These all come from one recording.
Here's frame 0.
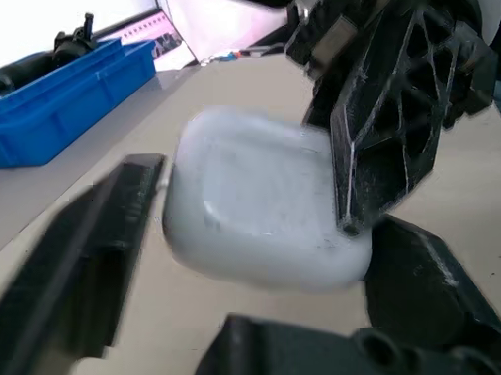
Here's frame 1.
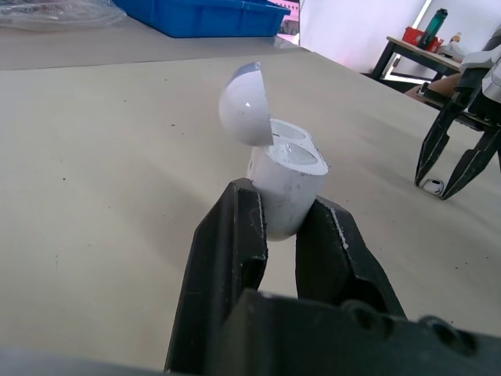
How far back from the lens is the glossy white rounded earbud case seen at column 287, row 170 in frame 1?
7.5 centimetres.
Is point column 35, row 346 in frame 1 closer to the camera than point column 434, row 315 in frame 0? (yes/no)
No.
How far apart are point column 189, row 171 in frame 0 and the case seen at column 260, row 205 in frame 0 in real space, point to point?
1.7 centimetres.
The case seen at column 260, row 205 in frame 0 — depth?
8.5 centimetres.
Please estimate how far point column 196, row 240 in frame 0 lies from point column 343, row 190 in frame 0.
3.4 centimetres.
